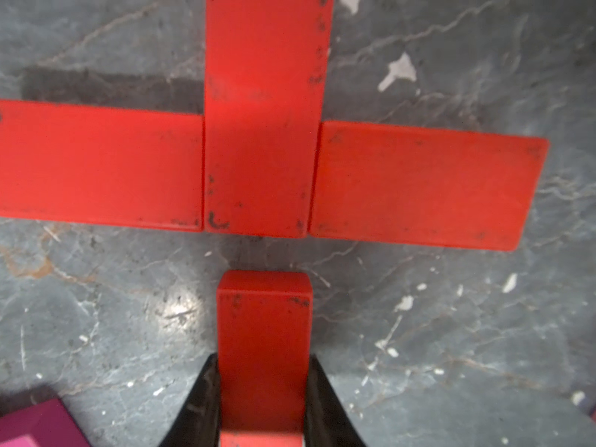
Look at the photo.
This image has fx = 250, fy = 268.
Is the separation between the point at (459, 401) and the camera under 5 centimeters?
no

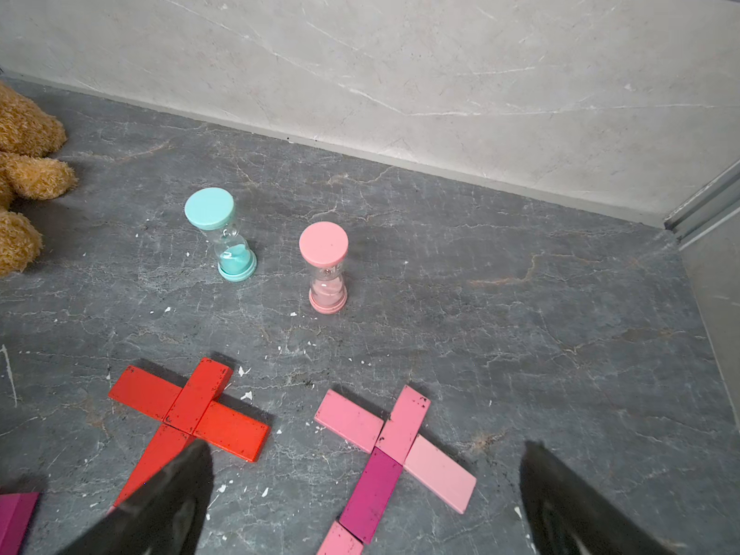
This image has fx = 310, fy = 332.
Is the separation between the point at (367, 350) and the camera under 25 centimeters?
no

